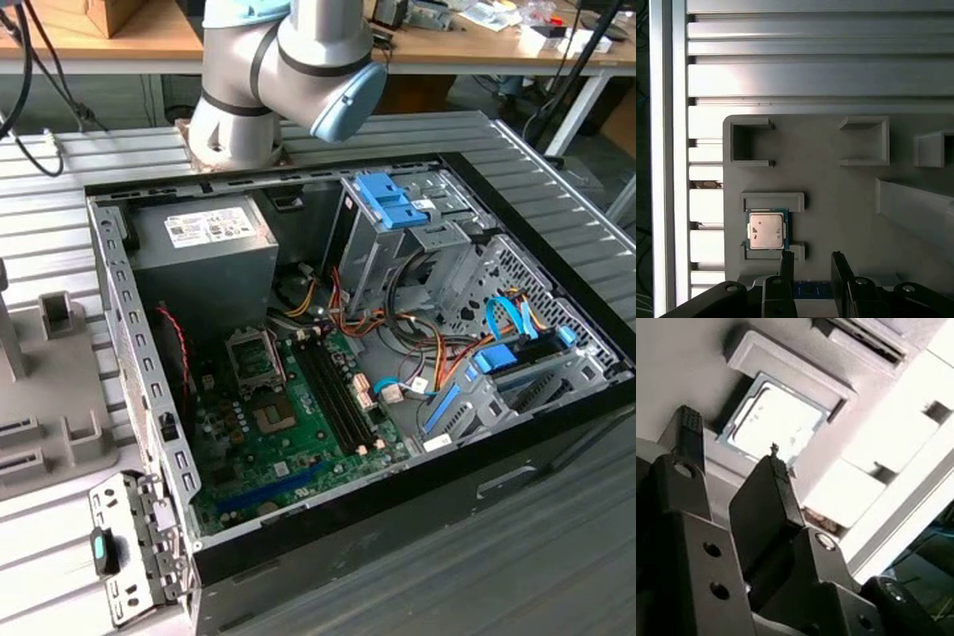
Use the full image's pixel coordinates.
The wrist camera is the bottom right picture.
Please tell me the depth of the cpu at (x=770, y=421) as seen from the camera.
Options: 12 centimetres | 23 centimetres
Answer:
23 centimetres
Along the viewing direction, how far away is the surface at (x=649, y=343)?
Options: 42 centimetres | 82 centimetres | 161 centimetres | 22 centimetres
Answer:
22 centimetres
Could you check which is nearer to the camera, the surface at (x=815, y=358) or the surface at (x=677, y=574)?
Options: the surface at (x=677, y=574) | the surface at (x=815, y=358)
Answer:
the surface at (x=677, y=574)
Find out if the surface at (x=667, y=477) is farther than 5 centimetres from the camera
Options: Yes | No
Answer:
Yes
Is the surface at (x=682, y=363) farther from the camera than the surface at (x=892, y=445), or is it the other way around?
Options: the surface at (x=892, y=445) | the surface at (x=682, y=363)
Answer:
the surface at (x=892, y=445)
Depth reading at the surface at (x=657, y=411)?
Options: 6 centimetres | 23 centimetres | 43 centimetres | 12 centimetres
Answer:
23 centimetres
